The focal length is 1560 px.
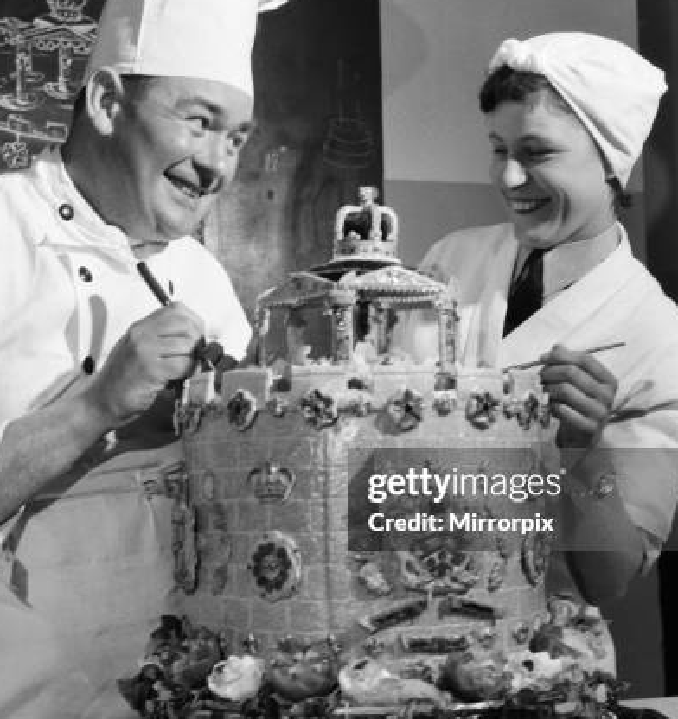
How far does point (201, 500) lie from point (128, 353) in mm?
217

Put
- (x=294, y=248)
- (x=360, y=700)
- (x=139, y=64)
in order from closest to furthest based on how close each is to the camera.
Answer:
(x=360, y=700) → (x=139, y=64) → (x=294, y=248)

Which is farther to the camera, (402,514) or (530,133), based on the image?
(530,133)

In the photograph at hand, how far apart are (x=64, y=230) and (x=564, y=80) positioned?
67cm

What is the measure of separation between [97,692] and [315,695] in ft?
1.64

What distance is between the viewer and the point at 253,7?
6.49 ft

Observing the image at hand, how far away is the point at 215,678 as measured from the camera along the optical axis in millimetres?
1536

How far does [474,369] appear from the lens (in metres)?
1.61

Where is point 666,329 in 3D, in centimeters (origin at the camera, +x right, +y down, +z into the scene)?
(45, -4, 213)

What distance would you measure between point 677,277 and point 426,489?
0.85 metres

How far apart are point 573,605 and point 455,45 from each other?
97cm

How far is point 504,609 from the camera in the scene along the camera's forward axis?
5.29ft

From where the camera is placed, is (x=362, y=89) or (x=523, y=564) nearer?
(x=523, y=564)

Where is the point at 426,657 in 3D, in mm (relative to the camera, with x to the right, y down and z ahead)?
(87, 296, 1557)

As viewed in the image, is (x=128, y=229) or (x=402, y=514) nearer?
(x=402, y=514)

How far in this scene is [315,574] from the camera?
1.55 m

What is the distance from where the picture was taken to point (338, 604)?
1553 millimetres

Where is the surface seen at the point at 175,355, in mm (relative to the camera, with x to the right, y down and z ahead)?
(-187, -5, 1777)

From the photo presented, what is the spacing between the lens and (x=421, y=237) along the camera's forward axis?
2289 millimetres

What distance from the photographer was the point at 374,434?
1560 millimetres

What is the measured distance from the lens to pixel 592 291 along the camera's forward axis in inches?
83.1

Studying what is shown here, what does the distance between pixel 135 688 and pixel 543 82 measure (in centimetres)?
94

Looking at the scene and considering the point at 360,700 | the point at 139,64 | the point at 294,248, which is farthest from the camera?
the point at 294,248
